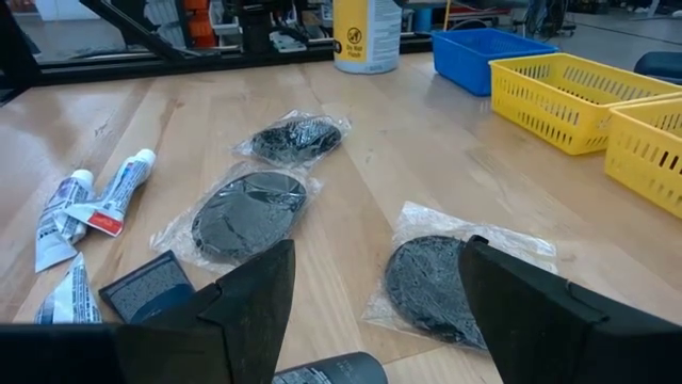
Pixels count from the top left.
Input: Move the end effector until it points at the disc at x=424, y=289 — how far in each direction, sideways and vertical?
Output: right by 3.7 centimeters / down by 6.5 centimeters
Input: What's the distance between the gripper's fingertips and the white tube at x=60, y=230?
Output: about 24.1 centimeters
Input: Along the approach axis, how far is the disc at x=424, y=289 ahead of the jaws?
Output: about 7.3 centimeters
